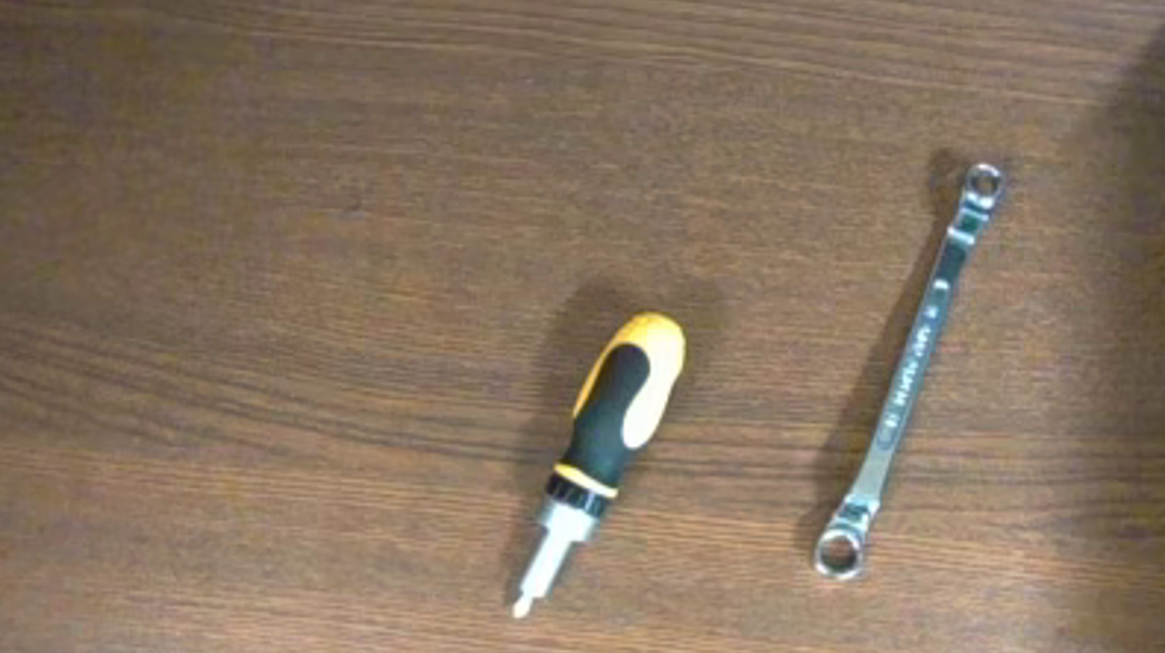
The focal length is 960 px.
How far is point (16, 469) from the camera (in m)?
0.366
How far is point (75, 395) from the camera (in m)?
0.369
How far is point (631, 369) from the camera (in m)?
0.335
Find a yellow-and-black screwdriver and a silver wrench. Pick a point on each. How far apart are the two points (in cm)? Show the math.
Yellow-and-black screwdriver: at (619, 413), depth ≈ 33.4 cm
Silver wrench: at (839, 548), depth ≈ 35.6 cm
Gap in the image plane ≈ 9.6 cm
Depth gap = 35.6 − 33.4 = 2.2 cm
Distance = √(gap in the image plane² + depth gap²) = √(9.6² + 2.2²) = 9.8 cm
